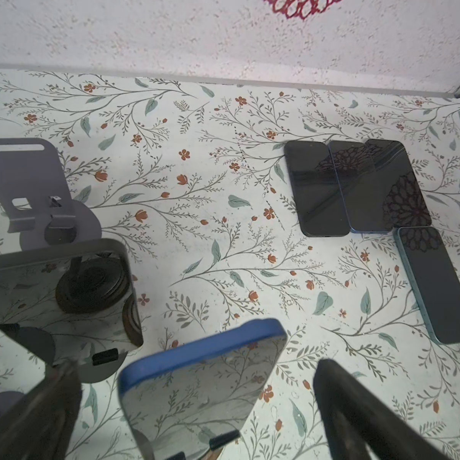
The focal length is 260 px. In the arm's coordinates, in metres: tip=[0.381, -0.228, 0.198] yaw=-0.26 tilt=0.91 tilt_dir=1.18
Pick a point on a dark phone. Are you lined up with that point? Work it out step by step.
Dark phone: pixel (380, 187)
Going straight down, the gripper lands at: (202, 371)
Gap right in the image ~ 0.293 m
Gap up in the image ~ 0.213 m
Image right, in the arm's axes = (cos(yaw), sin(yaw)) = (cos(-0.26), sin(-0.26)) = (0.966, -0.257)
Image up, in the arm's axes = (-sin(yaw), cos(yaw)) = (0.257, 0.966)
Move = gap right * image right + gap up * image up = 0.293 * (0.966, -0.257) + 0.213 * (0.257, 0.966) = (0.338, 0.130) m
Goal = tip + move = (0.381, -0.228) + (0.338, 0.130) = (0.719, -0.098) m
Length of the move = sqrt(0.338**2 + 0.130**2) = 0.362 m
Lined up (within 0.02 m)? 0.362 >= 0.02, so no
